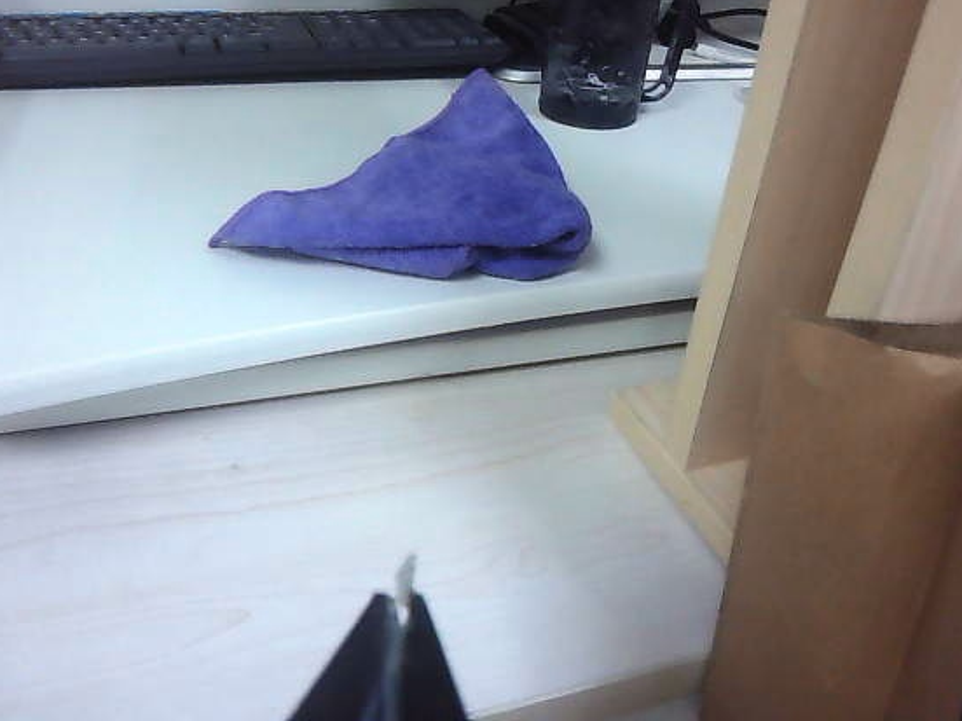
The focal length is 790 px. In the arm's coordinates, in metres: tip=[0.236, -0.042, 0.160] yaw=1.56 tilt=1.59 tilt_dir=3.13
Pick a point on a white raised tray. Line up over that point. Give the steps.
White raised tray: at (63, 250)
Going straight down, the gripper lands: below the image
Offset right in the image ≈ -0.176 m
Offset up in the image ≈ 0.260 m
Image right, in the arm's axes = (cos(yaw), sin(yaw)) = (cos(1.56), sin(1.56)) = (0.011, 1.000)
Image up, in the arm's axes = (-sin(yaw), cos(yaw)) = (-1.000, 0.011)
Move = offset right · image right + offset up · image up = -0.176 · (0.011, 1.000) + 0.260 · (-1.000, 0.011) = (-0.262, -0.173) m
Target = tip + move = (0.236, -0.042) + (-0.262, -0.173) = (-0.026, -0.215) m
Length of the move = √((-0.262)² + (-0.173)²) = 0.314 m
Already lined up (within 0.02 m)? 0.314 ≥ 0.02, so no
